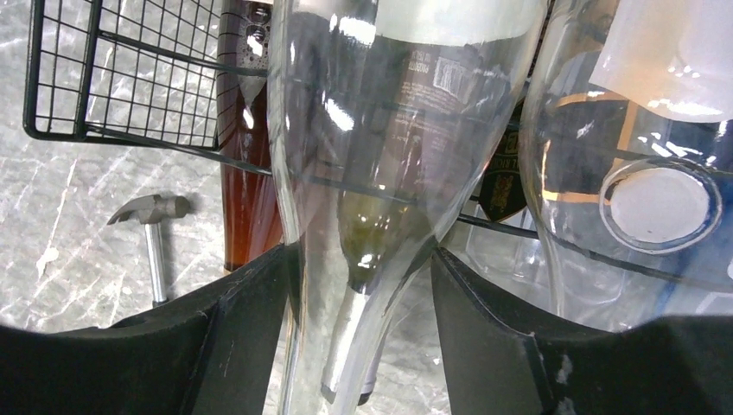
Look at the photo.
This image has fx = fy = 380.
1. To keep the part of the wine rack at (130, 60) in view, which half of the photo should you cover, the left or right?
Right.
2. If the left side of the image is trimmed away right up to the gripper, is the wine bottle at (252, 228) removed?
Yes.
